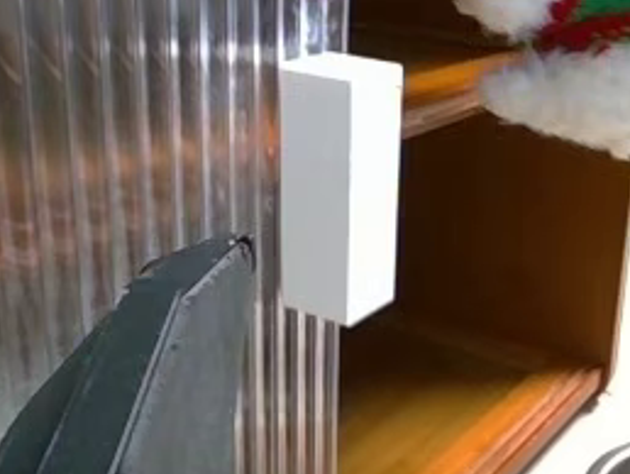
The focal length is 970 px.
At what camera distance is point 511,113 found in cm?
26.3

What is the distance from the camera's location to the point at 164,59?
0.182m

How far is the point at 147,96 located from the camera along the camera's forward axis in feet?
0.594

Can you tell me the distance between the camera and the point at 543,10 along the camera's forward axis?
0.797 ft

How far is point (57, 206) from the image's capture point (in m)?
0.170

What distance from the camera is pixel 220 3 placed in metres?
0.189

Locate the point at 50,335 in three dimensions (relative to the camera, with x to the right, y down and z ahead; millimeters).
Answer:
(-45, 17, 174)

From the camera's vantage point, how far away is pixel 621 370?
51.0cm

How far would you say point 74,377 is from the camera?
0.081 meters

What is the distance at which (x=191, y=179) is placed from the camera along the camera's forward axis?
0.194m

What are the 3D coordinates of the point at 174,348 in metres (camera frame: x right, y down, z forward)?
(-0.011, 0.009, 0.083)
